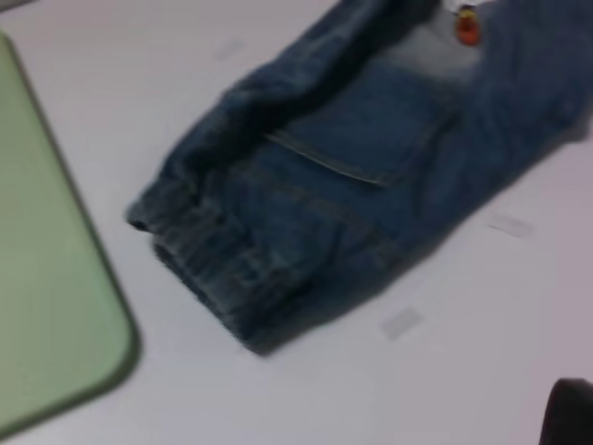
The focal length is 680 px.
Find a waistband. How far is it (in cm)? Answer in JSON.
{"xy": [211, 253], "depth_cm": 44.3}
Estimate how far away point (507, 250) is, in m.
0.469
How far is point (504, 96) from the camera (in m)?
0.494
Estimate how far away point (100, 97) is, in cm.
56.1
